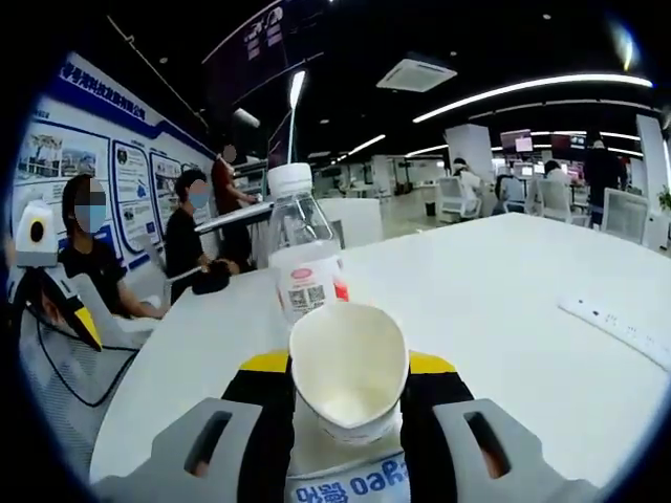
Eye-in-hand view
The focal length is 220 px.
Prompt: What distance is the spot at (326, 163) from the camera at? Use m.
Response: 4.81

Prompt: What's the camera's distance to the spot at (517, 139)? Use m.
Response: 2.09

Prompt: Quick one: depth of the bottle at (303, 257)? Use m.
Response: 0.15

Prompt: Find the distance between the spot at (498, 100) and the camera. Use m.
Response: 2.99

Prompt: Compared with the spot at (251, 279), is the spot at (415, 150) farther from the camera? (yes/no)
Response: Yes

Prompt: Compute the depth of the spot at (424, 374) in camera coordinates. Use m.
Response: 0.08

Prompt: Tell me the distance from the viewpoint to the spot at (488, 141). Use m.
Response: 4.12

